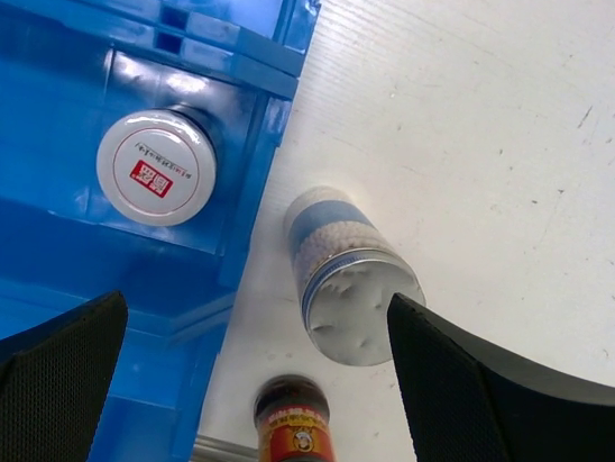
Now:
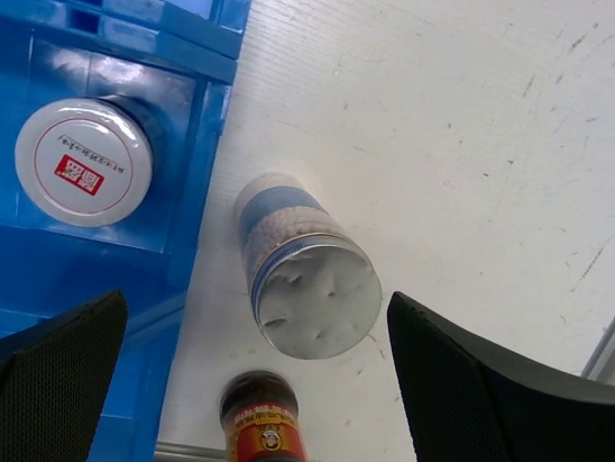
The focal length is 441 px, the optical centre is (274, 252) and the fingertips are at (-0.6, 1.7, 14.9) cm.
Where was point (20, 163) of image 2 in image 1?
[101, 166]
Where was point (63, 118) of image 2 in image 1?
[141, 127]
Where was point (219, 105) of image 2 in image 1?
[278, 119]
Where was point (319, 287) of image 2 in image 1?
[367, 299]
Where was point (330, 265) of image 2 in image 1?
[379, 279]
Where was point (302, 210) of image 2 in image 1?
[353, 225]
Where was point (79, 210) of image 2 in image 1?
[148, 210]
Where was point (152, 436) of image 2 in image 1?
[193, 427]
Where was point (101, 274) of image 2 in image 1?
[159, 271]
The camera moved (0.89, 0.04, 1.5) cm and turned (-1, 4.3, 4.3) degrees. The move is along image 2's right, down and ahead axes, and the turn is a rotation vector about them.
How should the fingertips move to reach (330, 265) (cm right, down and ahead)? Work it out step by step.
In image 1: (379, 279)
Lens distortion: small
Corrected for the turn = (379, 279) rotated by (1, -4.3, -4.3) degrees = (346, 264)
Parallax in x = 346 - 330 = 16 px
Pixels from centre = 346 - 274 = 72 px
Depth = (focal length * move right - pixels from centre * move ahead) / parallax = (441 * 0.89 - 72 * 1.5) / 16 = (392.49 - 108) / 16 = 284.49 / 16 = 17.8 cm
Right of the camera = (x - centre x) * depth / focal length = (330 - 274) * 17.8 / 441 = 2.3 cm
Down from the camera = (y - centre y) * depth / focal length = (265 - 252) * 17.8 / 441 = 0.5 cm
Offset = (right, down, depth) - fingertips = (2.3, 0.5, 17.8) - (-0.6, 1.7, 14.9) = (2.9, -1.2, 2.9) cm
Between the fingers? no
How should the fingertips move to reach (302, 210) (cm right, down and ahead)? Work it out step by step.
In image 1: (353, 225)
Lens distortion: small
Corrected for the turn = (353, 225) rotated by (1, -4.3, -4.3) degrees = (317, 213)
Parallax in x = 317 - 302 = 15 px
Pixels from centre = 317 - 274 = 43 px
Depth = (focal length * move right - pixels from centre * move ahead) / parallax = (441 * 0.89 - 43 * 1.5) / 15 = (392.49 - 64.5) / 15 = 327.99 / 15 = 21.9 cm
Right of the camera = (x - centre x) * depth / focal length = (302 - 274) * 21.9 / 441 = 1.4 cm
Down from the camera = (y - centre y) * depth / focal length = (210 - 252) * 21.9 / 441 = -2.1 cm
Offset = (right, down, depth) - fingertips = (1.4, -2.1, 21.9) - (-0.6, 1.7, 14.9) = (2.0, -3.8, 7.0) cm
Between the fingers? no
